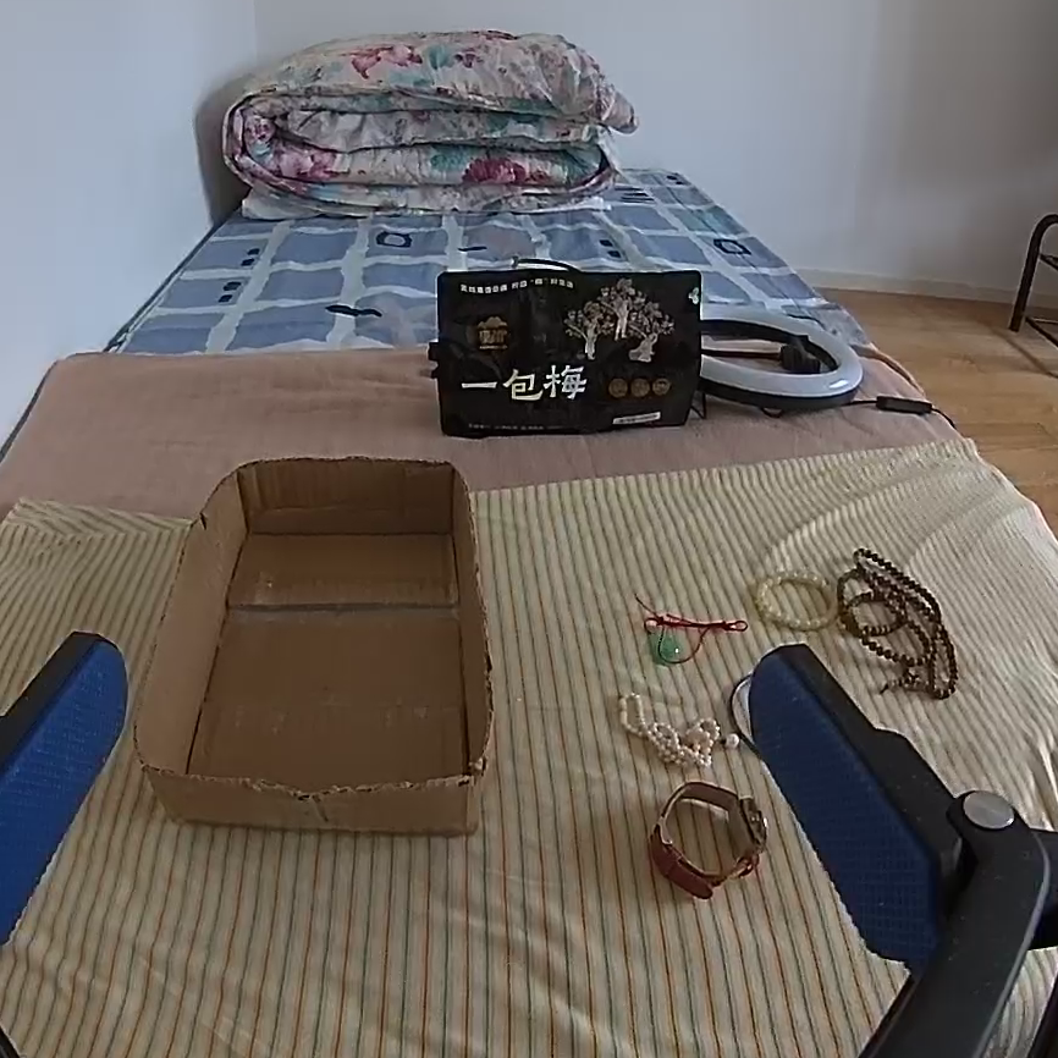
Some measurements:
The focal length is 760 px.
In which direction, right or left, would the brown-strapped watch travel across the frame if it were brought toward the middle?
=> left
Suppose the arm on whichever side of the frame is closer handles the brown-strapped watch. Is that the left-side arm?
=> no
